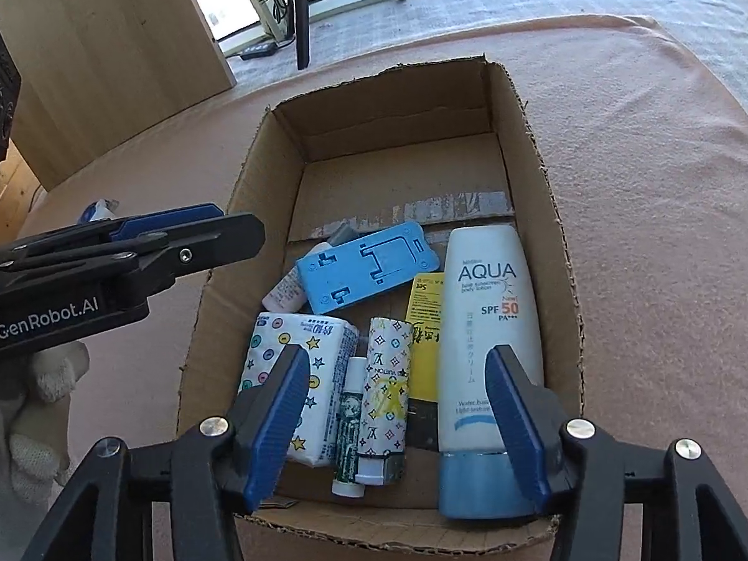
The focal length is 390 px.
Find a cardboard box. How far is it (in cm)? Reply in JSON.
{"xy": [433, 146], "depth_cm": 27.2}
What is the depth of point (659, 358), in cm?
16.1
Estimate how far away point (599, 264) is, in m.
0.198
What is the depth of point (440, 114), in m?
0.260
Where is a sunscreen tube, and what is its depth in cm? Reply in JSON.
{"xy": [488, 303], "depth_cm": 16.9}
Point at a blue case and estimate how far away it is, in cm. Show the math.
Position in the image: (350, 272)
Opposite edges: (304, 289), (426, 243)
Span in pixels = sqrt((426 - 304)^2 + (289 - 243)^2) = 130 px
Real span: about 7.4 cm
Distance = focal length * real span / span in pixels = 390 * 7.4 / 130 = 22.2 cm
